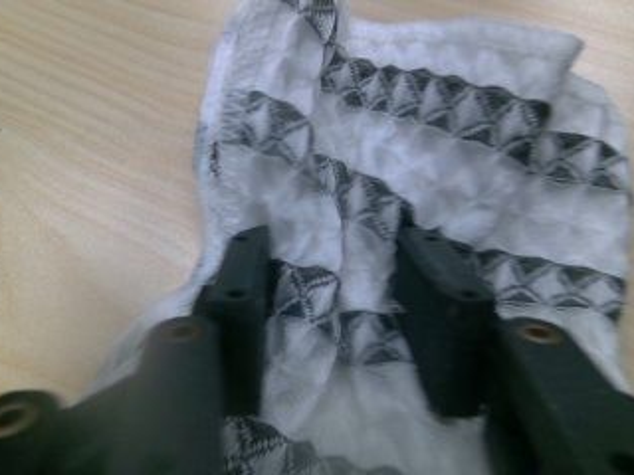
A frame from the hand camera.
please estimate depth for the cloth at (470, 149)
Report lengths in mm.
107 millimetres

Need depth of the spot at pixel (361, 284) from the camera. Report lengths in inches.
3.8 inches

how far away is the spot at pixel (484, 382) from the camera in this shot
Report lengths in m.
0.075 metres

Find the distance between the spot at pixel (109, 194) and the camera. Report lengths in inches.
4.9 inches

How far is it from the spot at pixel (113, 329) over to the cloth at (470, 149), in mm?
100 millimetres

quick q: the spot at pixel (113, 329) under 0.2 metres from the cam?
yes

